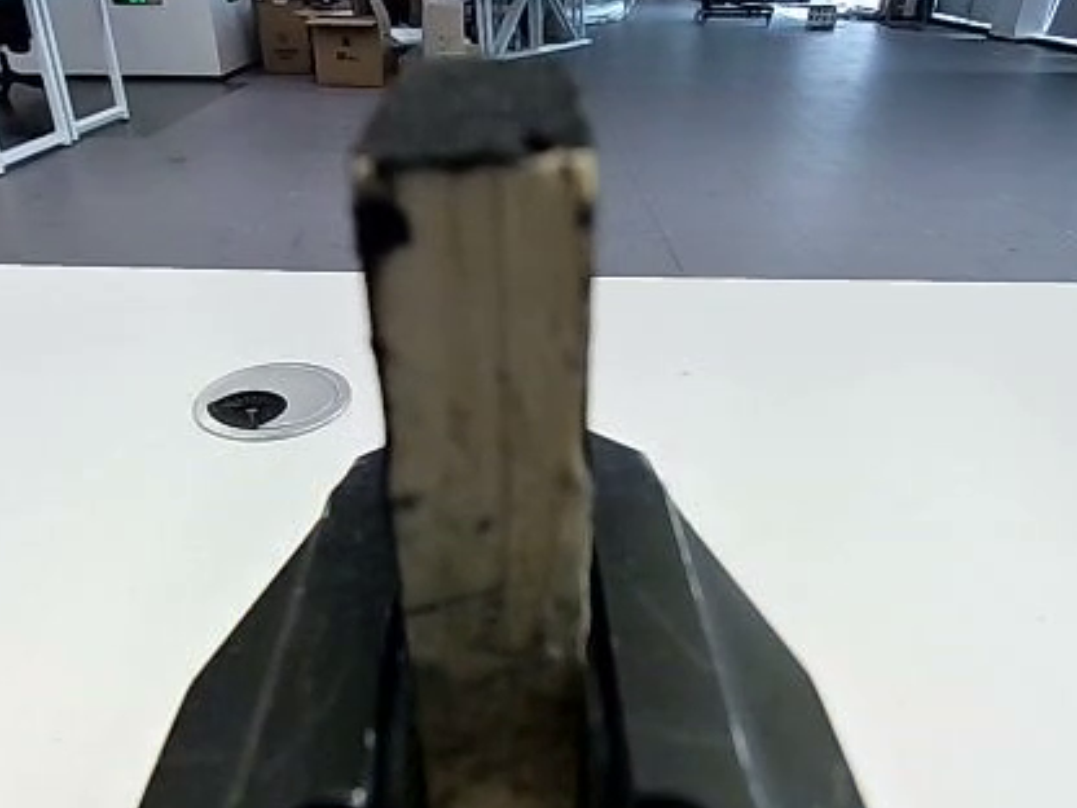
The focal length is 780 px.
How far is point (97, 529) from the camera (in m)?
0.24
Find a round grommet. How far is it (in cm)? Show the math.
Location: (273, 400)
Edges: (194, 411), (351, 393)
Size in the image = √((351 − 194)² + (411 − 393)²) = 158 px
Real size ≈ 5.8 cm
Distance = focal length × real size / size in the image = 780 × 5.8 / 158 = 28.6 cm
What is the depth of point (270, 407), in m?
0.29
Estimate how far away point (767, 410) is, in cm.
29.2
